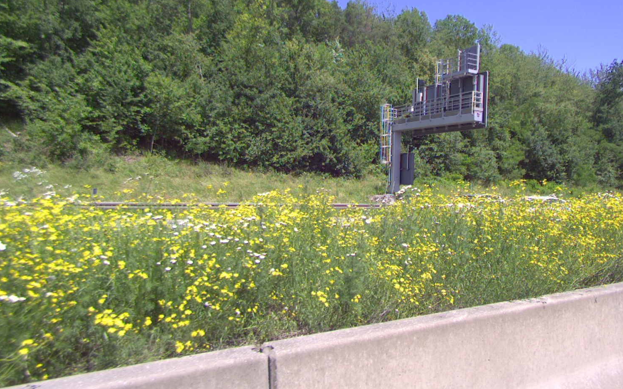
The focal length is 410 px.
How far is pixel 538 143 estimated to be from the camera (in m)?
51.6

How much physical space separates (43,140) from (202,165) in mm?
9290

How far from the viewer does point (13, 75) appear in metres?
29.8

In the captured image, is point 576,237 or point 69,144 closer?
point 576,237

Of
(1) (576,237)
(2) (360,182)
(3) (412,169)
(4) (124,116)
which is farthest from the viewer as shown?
(3) (412,169)

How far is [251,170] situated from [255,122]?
3672 mm

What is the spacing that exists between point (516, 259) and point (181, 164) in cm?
2973

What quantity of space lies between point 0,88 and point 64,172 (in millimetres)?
9890

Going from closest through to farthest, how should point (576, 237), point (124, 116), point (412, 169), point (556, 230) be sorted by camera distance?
point (556, 230), point (576, 237), point (124, 116), point (412, 169)

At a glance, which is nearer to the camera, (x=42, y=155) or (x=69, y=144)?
(x=42, y=155)

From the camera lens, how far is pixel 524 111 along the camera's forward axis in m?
52.0

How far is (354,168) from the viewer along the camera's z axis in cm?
3650

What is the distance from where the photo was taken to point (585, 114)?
2827 inches

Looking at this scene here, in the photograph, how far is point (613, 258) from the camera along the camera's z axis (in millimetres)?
3260

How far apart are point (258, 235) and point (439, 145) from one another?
42882mm

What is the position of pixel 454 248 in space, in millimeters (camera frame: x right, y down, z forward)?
(1052, 386, 2999)

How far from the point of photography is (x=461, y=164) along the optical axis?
44395 mm

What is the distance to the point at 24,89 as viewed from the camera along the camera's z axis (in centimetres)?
2628

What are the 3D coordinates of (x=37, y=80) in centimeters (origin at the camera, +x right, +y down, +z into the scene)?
(-1912, -764, 3015)

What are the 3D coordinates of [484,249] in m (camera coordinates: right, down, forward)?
(1.32, 0.40, 3.07)

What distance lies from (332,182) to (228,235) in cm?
3113

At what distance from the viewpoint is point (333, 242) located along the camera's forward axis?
10.1ft

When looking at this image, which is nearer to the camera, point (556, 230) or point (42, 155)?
point (556, 230)
